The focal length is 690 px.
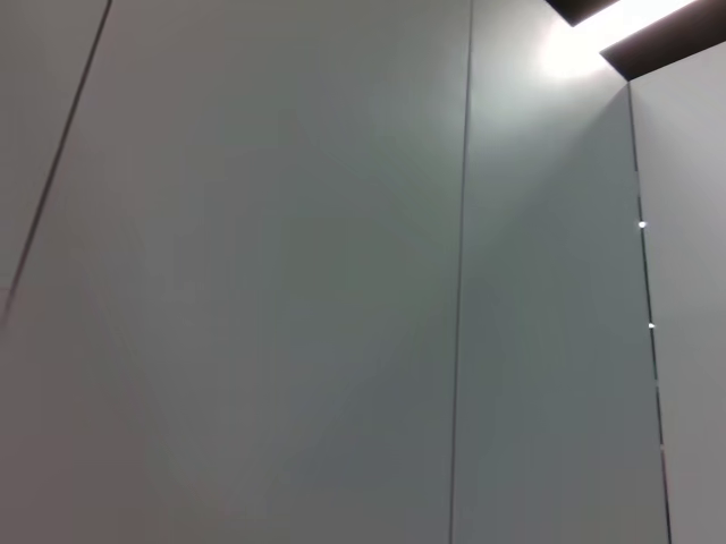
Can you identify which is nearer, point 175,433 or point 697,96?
point 175,433

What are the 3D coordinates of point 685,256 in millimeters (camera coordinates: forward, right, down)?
(952, 451, -25)

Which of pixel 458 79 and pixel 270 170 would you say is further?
pixel 458 79

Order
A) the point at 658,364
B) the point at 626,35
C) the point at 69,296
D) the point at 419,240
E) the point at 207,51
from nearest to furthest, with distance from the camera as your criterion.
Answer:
the point at 69,296 → the point at 207,51 → the point at 419,240 → the point at 658,364 → the point at 626,35

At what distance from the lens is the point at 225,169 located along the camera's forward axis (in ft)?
1.751

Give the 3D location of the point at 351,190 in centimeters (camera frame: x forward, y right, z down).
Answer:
(61.8, -0.4, -7.5)

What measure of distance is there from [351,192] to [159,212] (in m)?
0.188

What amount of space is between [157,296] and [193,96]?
0.163 metres

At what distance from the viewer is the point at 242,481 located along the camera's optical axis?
18.73 inches

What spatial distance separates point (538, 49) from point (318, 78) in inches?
16.86

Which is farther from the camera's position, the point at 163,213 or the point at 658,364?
the point at 658,364

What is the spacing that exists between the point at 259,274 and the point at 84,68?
0.189 meters

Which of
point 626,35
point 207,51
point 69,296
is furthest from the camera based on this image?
point 626,35

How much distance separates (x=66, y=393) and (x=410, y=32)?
1.683 ft

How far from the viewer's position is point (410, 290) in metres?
0.636

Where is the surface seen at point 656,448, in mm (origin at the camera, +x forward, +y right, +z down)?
(872, 376, 217)

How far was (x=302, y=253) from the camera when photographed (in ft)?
1.845

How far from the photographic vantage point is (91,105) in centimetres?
47.8

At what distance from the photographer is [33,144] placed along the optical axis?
451 mm

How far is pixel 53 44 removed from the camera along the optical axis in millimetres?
475

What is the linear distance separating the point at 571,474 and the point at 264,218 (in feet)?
1.432

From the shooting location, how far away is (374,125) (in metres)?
0.662

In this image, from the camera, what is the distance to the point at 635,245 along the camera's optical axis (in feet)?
3.221
